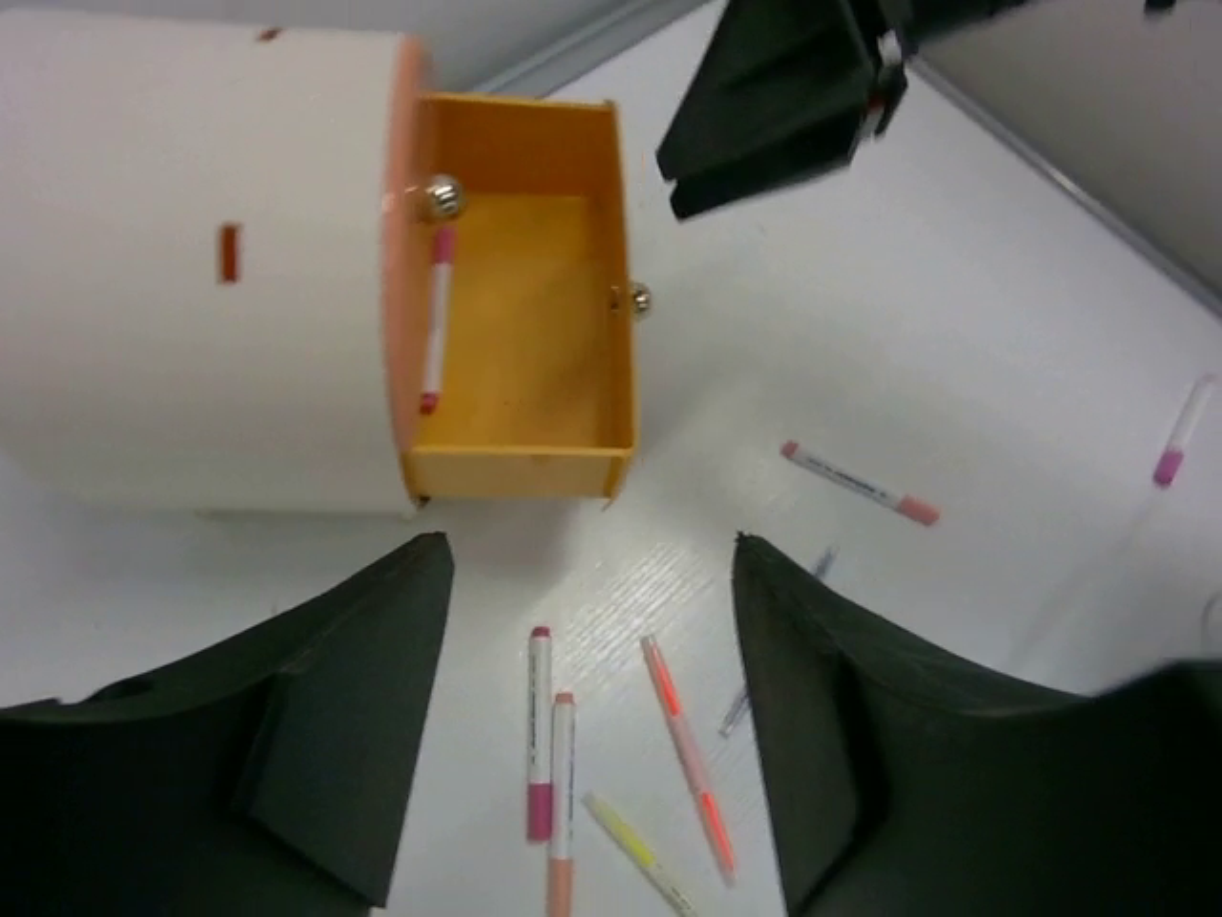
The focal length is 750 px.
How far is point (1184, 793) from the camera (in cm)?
3.6
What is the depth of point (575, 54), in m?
0.687
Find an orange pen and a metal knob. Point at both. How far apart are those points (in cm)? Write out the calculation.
Orange pen: pixel (684, 744), depth: about 46.3 cm
Metal knob: pixel (443, 191), depth: about 33.2 cm
Difference in the image plane: about 31.8 cm
Depth difference = 46.3 - 33.2 = 13.1 cm
Total distance = sqrt(difference in the image plane^2 + depth difference^2) = sqrt(31.8^2 + 13.1^2) = 34.4 cm
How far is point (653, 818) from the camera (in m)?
0.448
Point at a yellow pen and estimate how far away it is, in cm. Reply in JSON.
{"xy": [621, 831], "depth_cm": 44.2}
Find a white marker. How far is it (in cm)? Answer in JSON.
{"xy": [1173, 457], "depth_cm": 60.4}
